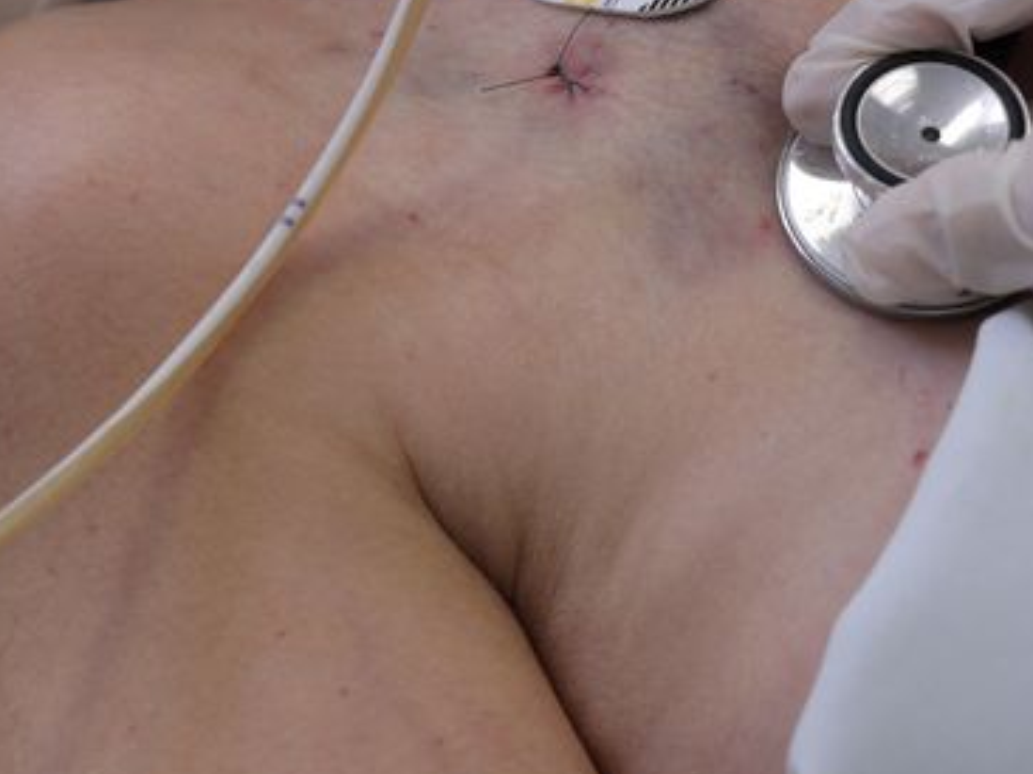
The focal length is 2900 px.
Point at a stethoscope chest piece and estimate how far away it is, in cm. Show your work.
Position in the image: (893, 153)
Opposite edges: (800, 255), (983, 60)
Size in the image = sqrt((983 - 800)^2 + (255 - 60)^2) = 267 px
True size: about 4.6 cm
Depth = focal length * true size / size in the image = 2900 * 4.6 / 267 = 50.0 cm
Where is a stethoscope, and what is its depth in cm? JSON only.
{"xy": [975, 88], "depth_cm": 50.4}
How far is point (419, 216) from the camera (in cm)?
52.7
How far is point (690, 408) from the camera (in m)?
0.504
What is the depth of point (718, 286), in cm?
51.6
